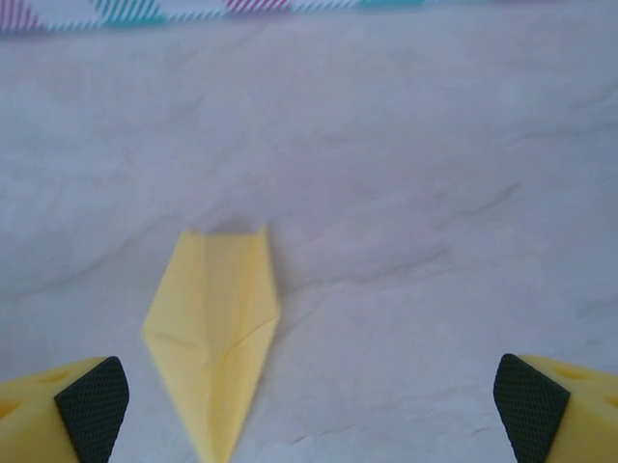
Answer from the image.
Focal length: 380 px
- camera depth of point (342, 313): 0.333 meters
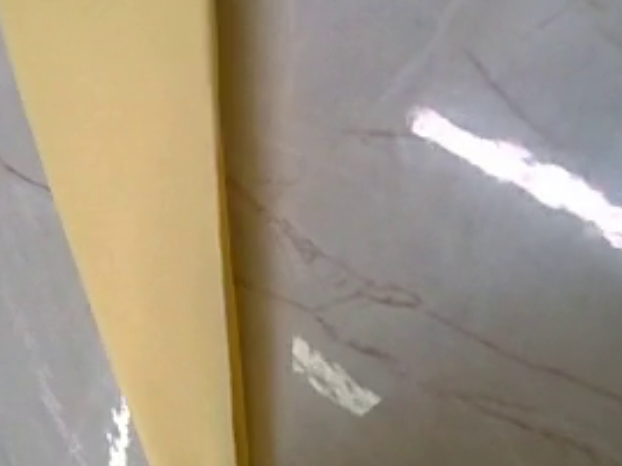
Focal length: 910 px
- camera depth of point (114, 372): 0.099 meters
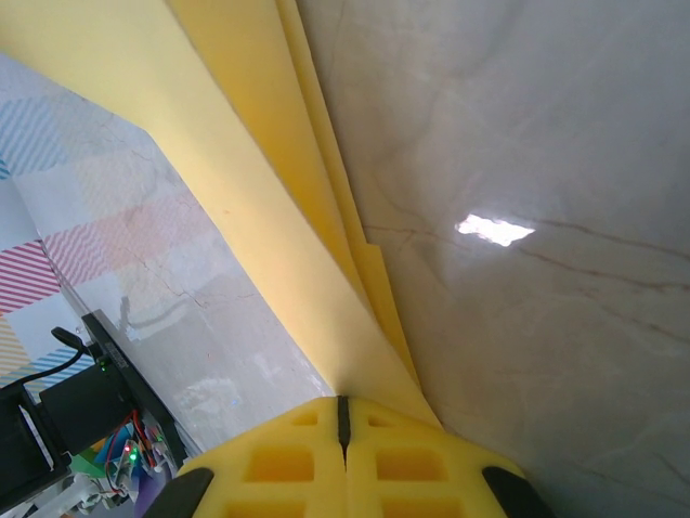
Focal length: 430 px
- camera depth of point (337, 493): 0.056 meters
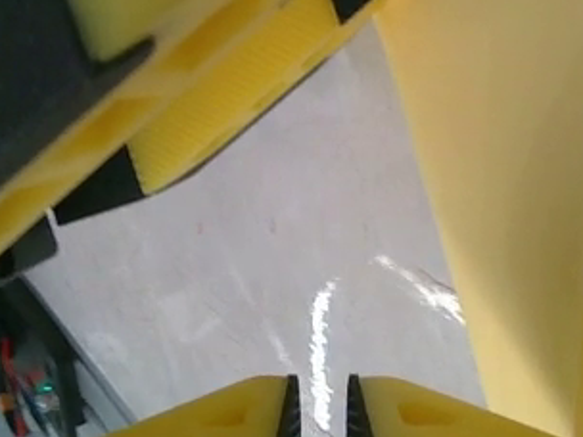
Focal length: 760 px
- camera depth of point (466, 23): 0.106 meters
